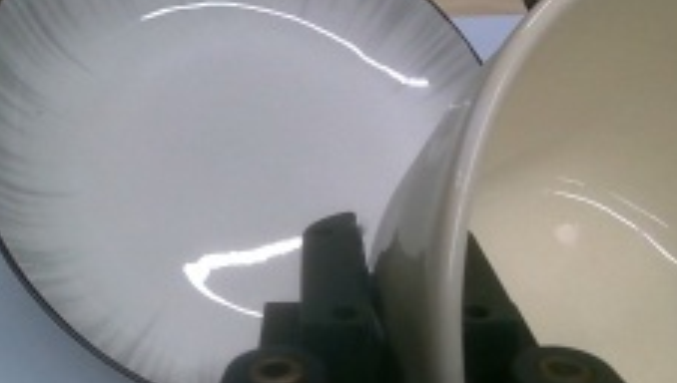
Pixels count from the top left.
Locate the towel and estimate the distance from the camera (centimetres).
Not in view
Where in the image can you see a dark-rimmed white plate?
(181, 139)
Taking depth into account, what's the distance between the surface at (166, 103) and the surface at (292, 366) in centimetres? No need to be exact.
~16 cm
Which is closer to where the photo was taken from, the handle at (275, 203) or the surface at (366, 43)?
Handle not found
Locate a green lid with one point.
Not in view
